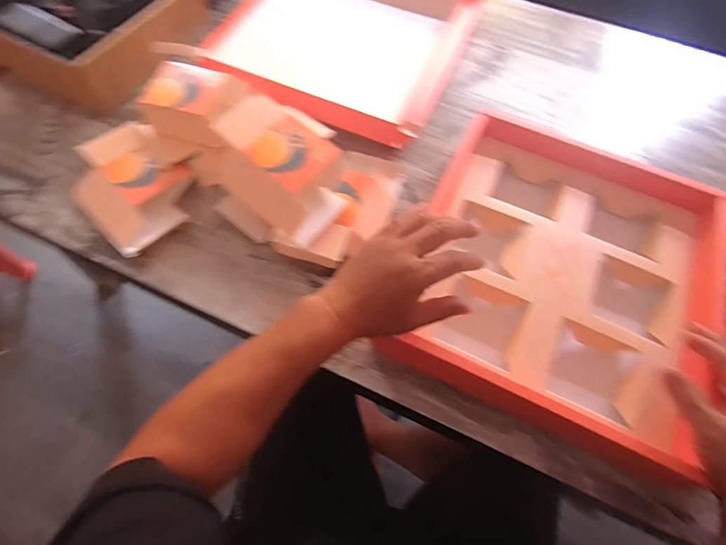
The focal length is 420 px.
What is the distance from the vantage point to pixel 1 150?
21.57 inches

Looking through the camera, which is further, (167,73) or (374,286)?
(167,73)

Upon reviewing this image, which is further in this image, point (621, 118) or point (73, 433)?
point (73, 433)

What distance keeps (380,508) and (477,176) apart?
47.2cm

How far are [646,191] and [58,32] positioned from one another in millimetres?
843

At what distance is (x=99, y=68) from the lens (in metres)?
0.54

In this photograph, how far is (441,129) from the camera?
2.133 ft

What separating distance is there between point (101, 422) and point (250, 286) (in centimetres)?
84.8

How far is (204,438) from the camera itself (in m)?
0.33

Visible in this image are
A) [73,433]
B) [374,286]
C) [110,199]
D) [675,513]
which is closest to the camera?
[374,286]

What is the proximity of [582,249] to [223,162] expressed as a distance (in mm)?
445

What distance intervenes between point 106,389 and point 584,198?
1.18m

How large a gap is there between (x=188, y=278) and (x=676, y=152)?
72.3cm

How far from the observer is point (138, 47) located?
0.57 m

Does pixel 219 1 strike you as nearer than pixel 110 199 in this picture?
No

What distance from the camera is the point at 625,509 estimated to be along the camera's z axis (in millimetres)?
438

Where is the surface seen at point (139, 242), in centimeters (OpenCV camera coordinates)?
(-26.8, -3.5, 48.4)

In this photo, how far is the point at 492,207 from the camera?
550mm

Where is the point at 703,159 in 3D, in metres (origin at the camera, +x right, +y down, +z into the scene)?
(0.503, -0.168, 0.676)

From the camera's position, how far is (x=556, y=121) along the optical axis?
0.68m

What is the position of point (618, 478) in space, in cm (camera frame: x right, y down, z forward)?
(25.4, 20.6, 44.7)

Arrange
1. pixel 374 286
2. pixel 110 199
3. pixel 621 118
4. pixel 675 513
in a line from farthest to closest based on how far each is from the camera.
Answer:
pixel 621 118 → pixel 110 199 → pixel 675 513 → pixel 374 286

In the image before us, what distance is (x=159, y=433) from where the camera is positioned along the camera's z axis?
0.32 meters
